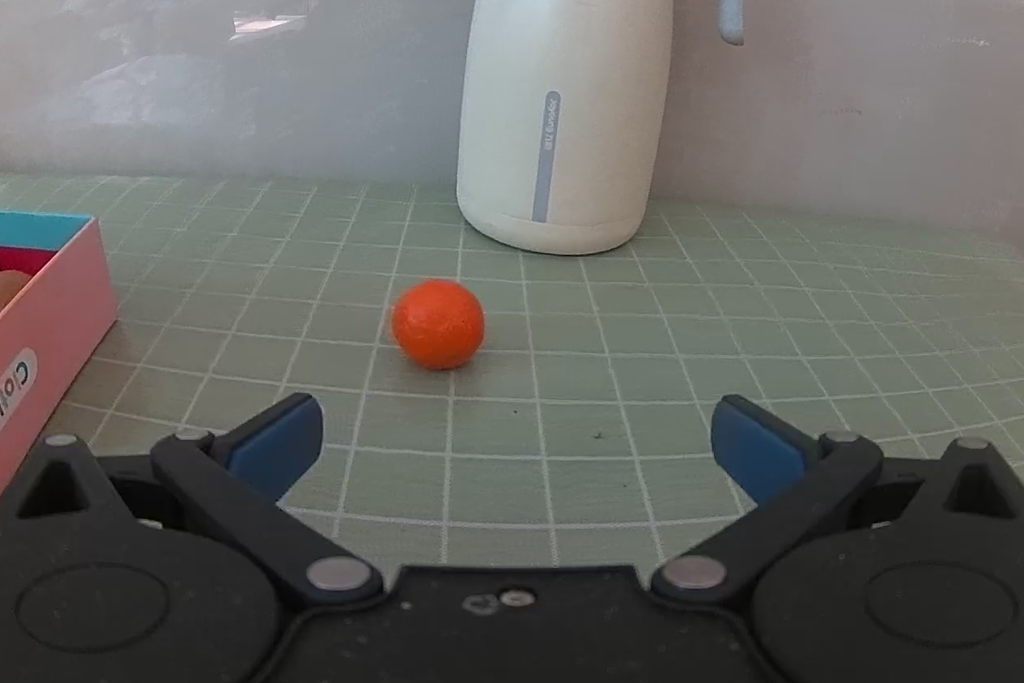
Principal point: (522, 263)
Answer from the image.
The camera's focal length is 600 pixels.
Q: xyz of the white thermos jug relative to the camera, in mm, axes x right, y down, z forward.
A: (28, -122, 313)
Q: Assuming the axes x right, y down, z forward, what is the location of the tangerine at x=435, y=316 in mm relative to the camera?
A: (-34, 24, 246)
